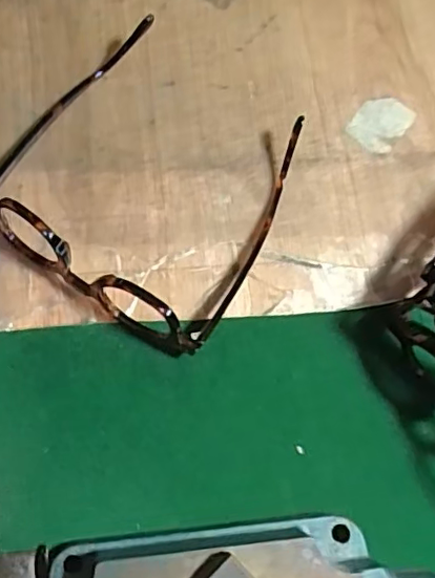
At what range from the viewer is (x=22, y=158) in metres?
0.320

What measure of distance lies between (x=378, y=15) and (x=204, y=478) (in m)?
0.300

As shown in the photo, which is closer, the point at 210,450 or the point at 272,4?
the point at 210,450

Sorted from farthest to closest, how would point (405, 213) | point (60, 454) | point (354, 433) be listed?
point (405, 213)
point (354, 433)
point (60, 454)

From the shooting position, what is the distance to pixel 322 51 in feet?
1.237

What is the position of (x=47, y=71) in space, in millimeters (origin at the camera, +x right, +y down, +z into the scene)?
(-101, -130, 342)

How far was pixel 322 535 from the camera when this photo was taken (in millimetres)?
293

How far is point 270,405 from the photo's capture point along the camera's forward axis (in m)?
0.313

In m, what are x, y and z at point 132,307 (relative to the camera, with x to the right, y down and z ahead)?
(-0.046, 0.010, 0.314)

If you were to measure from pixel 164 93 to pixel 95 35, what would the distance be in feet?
0.186

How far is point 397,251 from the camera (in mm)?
351

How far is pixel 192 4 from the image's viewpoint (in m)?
0.375

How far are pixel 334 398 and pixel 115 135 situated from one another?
0.620 ft

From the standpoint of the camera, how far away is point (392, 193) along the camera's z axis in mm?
361

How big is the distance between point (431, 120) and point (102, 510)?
29.2 cm

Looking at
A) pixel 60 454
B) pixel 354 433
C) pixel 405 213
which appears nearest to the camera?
pixel 60 454

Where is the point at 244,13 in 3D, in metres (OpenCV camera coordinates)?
(0.016, -0.174, 0.376)

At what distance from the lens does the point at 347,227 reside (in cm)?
35.2

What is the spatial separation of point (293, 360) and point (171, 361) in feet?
0.209

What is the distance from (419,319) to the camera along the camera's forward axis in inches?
13.35

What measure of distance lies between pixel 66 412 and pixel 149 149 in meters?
0.155

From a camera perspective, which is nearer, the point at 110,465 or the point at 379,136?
the point at 110,465

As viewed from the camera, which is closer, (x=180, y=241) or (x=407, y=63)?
(x=180, y=241)
